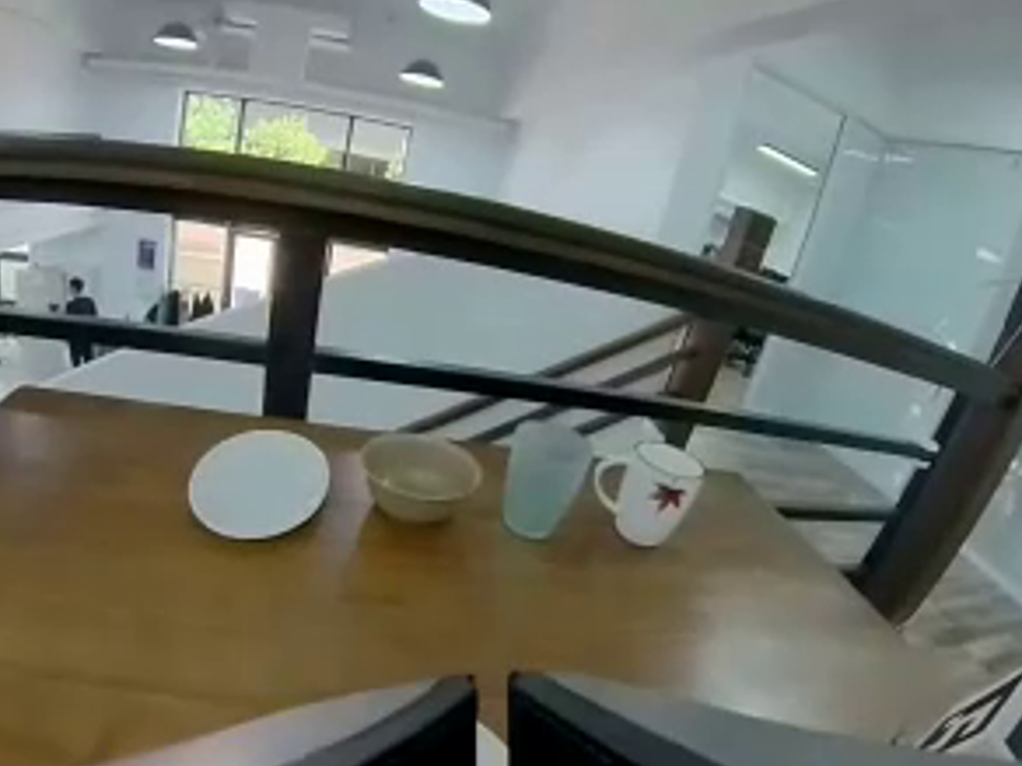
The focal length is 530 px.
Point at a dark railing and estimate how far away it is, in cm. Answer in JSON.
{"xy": [306, 204], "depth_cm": 54.3}
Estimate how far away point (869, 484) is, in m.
3.070
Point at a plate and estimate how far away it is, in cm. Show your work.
Pixel: (257, 484)
Opposite edges: (190, 486), (327, 486)
Apparent span = 327 - 190 = 137 px
Physical span ≈ 12.5 cm
Distance = focal length · physical span / apparent span = 530 · 12.5 / 137 = 48.4 cm
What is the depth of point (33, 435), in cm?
44.8
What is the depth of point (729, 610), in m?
0.476
